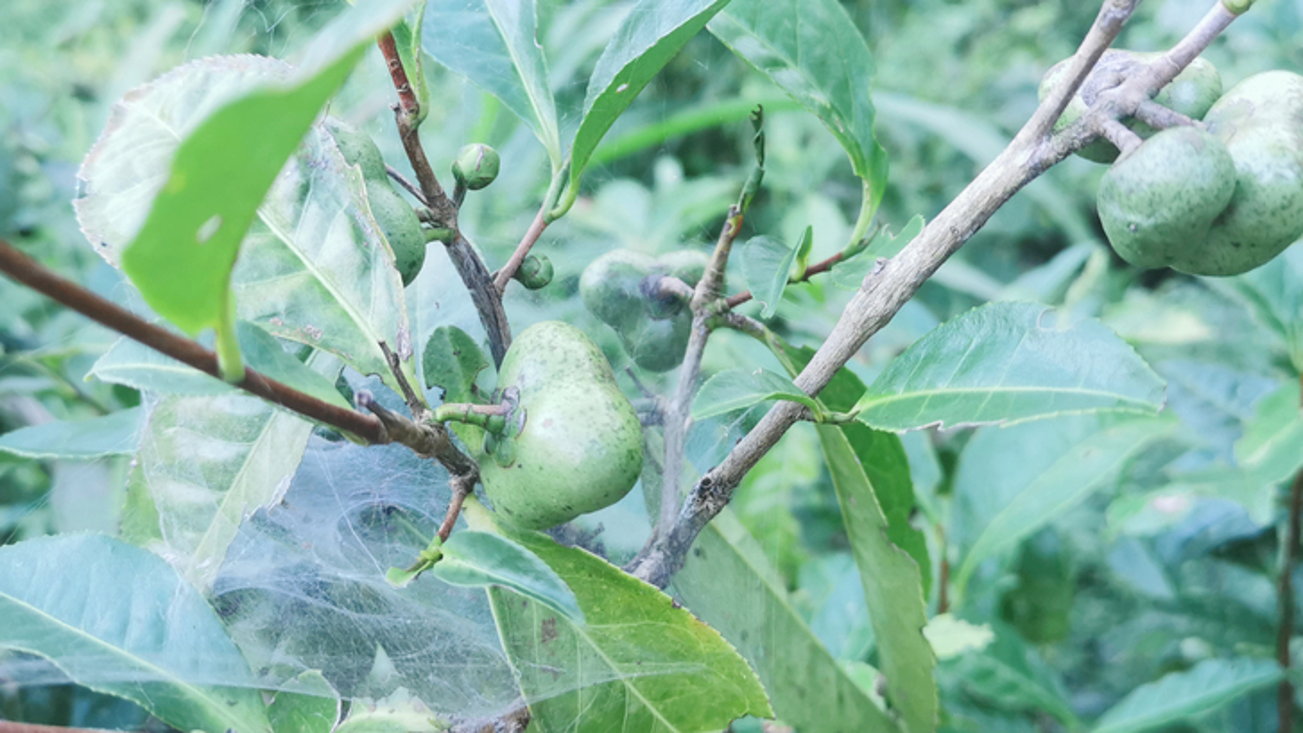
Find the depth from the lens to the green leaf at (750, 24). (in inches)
6.6 inches
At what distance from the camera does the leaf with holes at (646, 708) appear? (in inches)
5.9 inches
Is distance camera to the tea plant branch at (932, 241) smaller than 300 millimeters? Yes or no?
Yes
